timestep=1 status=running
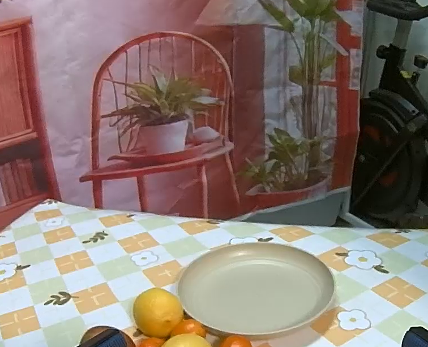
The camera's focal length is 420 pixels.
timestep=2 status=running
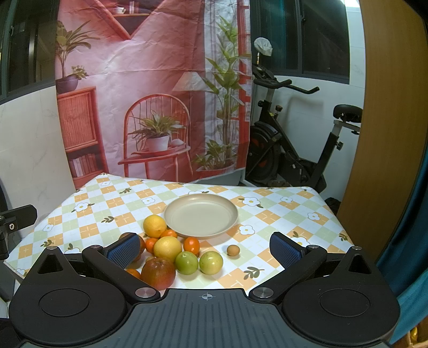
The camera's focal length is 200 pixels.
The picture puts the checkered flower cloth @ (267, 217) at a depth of 544 mm.
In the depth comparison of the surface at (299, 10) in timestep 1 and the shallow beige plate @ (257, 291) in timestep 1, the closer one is the shallow beige plate @ (257, 291) in timestep 1.
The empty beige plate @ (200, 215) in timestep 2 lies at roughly 549 mm from the camera.
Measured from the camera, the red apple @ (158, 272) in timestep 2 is 319 mm away.
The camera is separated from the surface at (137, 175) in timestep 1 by 1163 mm.
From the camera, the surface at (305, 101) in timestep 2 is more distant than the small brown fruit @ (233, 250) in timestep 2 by 937 mm.
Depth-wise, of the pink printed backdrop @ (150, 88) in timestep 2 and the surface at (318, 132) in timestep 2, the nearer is the pink printed backdrop @ (150, 88) in timestep 2.
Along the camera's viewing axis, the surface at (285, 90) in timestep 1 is 1300 mm out.
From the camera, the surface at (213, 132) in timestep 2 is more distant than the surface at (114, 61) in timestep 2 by 523 mm.
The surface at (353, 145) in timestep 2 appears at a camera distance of 1126 mm.
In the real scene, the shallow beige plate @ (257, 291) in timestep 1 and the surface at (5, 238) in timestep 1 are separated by 487 mm, point to point.
